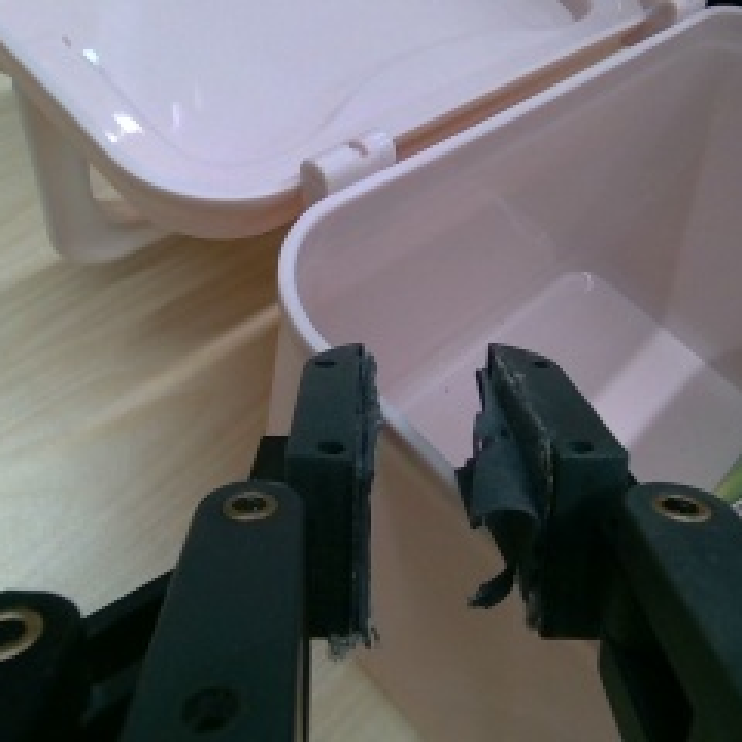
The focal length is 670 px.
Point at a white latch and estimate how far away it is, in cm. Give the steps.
Position in the image: (360, 159)
Opposite edges: (301, 185), (390, 142)
Span in the image = sqrt((390 - 301)^2 + (185 - 142)^2) = 99 px
True span ≈ 1.9 cm
Distance = focal length * true span / span in the image = 670 * 1.9 / 99 = 12.9 cm
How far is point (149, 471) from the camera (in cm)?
22.5
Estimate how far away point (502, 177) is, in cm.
18.0
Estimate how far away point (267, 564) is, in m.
0.062
